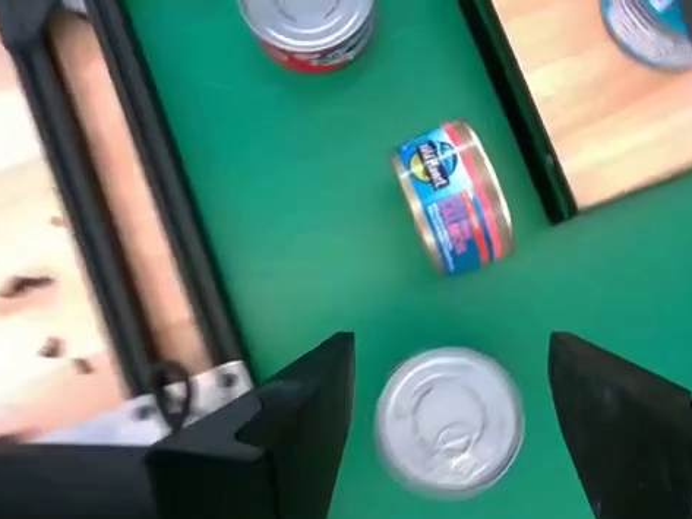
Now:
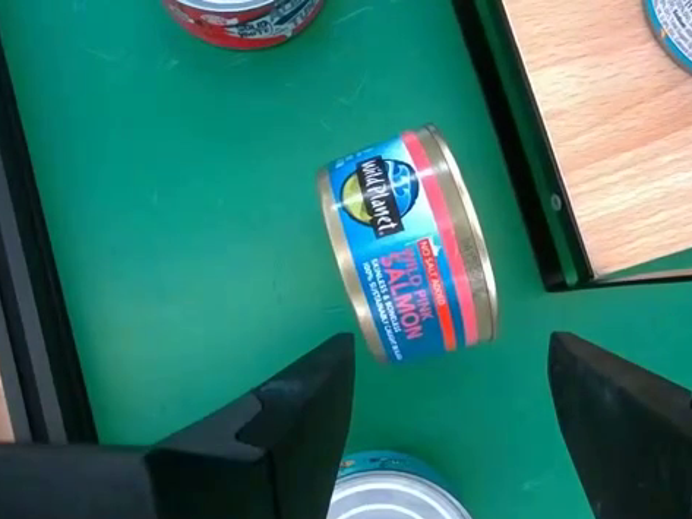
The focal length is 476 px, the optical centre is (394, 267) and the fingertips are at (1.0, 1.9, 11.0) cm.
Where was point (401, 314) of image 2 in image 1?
[453, 238]
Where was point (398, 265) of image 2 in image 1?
[449, 206]
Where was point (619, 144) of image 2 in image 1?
[593, 115]
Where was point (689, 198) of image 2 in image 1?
[645, 148]
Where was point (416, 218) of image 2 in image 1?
[457, 177]
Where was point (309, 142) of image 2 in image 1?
[374, 133]
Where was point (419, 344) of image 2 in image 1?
[465, 257]
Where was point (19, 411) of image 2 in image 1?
[207, 334]
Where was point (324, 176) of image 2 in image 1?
[394, 155]
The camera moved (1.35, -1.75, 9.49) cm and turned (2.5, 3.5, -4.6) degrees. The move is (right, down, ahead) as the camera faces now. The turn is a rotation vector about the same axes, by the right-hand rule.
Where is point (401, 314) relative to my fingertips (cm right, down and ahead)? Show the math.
Same point in image 1: (453, 238)
Lens distortion: small
Without the rotation = (453, 238) rotated by (-2.5, -3.5, 4.6) degrees = (425, 263)
Disparity in y = 263 - 314 = -51 px
Pixels from centre = 263 - 267 = -4 px
Depth = (focal length × move down - pixels from centre × move ahead) / disparity = (476 × (-1.75) - (-4) × 9.49) / (-51) = (-833 - (-37.96)) / (-51) = -795.04 / (-51) = 15.6 cm
Right of the camera = (x - centre x) × depth / focal length = (401 - 394) × 15.6 / 476 = 0.2 cm
Down from the camera = (y - centre y) × depth / focal length = (314 - 267) × 15.6 / 476 = 1.5 cm
Offset = (right, down, depth) - fingertips = (0.2, 1.5, 15.6) - (1.0, 1.9, 11.0) = (-0.8, -0.4, 4.6) cm
Would closing now pinch that exact spot? no
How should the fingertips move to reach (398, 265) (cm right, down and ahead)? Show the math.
Same point in image 1: (449, 206)
Lens distortion: small
Without the rotation = (449, 206) rotated by (-2.5, -3.5, 4.6) degrees = (423, 231)
Disparity in y = 231 - 265 = -34 px
Pixels from centre = 231 - 267 = -36 px
Depth = (focal length × move down - pixels from centre × move ahead) / disparity = (476 × (-1.75) - (-36) × 9.49) / (-34) = (-833 - (-341.64)) / (-34) = -491.36 / (-34) = 14.5 cm
Right of the camera = (x - centre x) × depth / focal length = (398 - 394) × 14.5 / 476 = 0.1 cm
Down from the camera = (y - centre y) × depth / focal length = (265 - 267) × 14.5 / 476 = -0.1 cm
Offset = (right, down, depth) - fingertips = (0.1, -0.1, 14.5) - (1.0, 1.9, 11.0) = (-0.9, -2.0, 3.5) cm
Would closing now pinch that exact spot? no
